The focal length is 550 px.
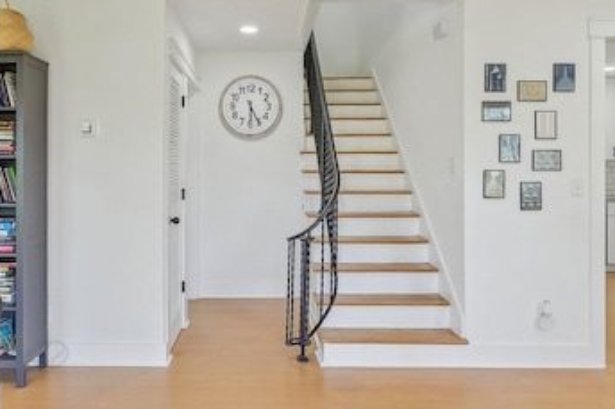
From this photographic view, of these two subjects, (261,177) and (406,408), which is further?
(261,177)

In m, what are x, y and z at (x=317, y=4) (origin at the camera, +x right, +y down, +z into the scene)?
(0.06, -1.42, 3.85)

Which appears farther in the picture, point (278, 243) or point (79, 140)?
point (278, 243)

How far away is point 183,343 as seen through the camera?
4.01 metres

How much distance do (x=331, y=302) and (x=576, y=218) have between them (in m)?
1.67

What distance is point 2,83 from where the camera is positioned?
3.02m

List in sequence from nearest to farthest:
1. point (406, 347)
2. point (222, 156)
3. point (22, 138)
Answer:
1. point (22, 138)
2. point (406, 347)
3. point (222, 156)

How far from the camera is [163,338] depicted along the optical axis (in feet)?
11.7

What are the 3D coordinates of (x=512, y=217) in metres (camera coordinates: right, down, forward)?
(1.30, 0.07, 3.81)

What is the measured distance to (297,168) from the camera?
5401 millimetres

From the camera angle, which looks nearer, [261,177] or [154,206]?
[154,206]

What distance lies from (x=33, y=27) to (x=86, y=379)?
2267 millimetres

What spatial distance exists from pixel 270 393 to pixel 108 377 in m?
1.01

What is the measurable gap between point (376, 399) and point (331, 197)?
130 cm

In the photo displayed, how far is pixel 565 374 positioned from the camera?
12.3ft

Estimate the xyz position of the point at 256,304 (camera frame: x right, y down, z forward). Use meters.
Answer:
(-0.50, 0.92, 5.19)

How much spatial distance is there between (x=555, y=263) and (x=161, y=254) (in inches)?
100

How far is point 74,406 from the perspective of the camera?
291cm

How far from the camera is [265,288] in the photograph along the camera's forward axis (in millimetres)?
5457

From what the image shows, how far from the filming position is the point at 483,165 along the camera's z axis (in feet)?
12.4

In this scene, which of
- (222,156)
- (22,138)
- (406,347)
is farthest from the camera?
(222,156)

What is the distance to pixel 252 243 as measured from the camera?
17.8ft

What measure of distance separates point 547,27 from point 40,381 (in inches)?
153
